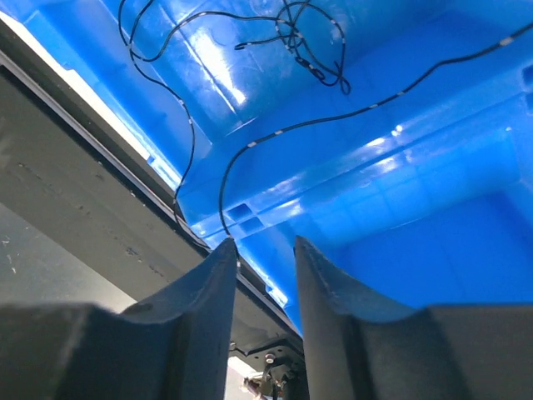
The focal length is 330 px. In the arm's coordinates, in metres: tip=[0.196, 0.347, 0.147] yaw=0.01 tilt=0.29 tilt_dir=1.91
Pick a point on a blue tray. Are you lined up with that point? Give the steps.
Blue tray: pixel (411, 191)
Going straight down, the gripper lands at: (268, 214)
Gap right in the picture: about 0.112 m
Gap up in the picture: about -0.050 m (measured parallel to the ground, though from here the point appears above the landing spot)
Picture right, in the arm's axes = (cos(yaw), sin(yaw)) = (cos(0.01), sin(0.01)) = (1.000, 0.010)
Picture up, in the arm's axes = (-sin(yaw), cos(yaw)) = (-0.010, 1.000)
Move = gap right * picture right + gap up * picture up = 0.112 * (1.000, 0.010) + (-0.050) * (-0.010, 1.000) = (0.113, -0.049) m
Goal = tip + move = (0.196, 0.347) + (0.113, -0.049) = (0.309, 0.298) m
Length of the move = sqrt(0.113^2 + (-0.049)^2) = 0.123 m
Lined up (within 0.02 m)? 0.123 >= 0.02, so no
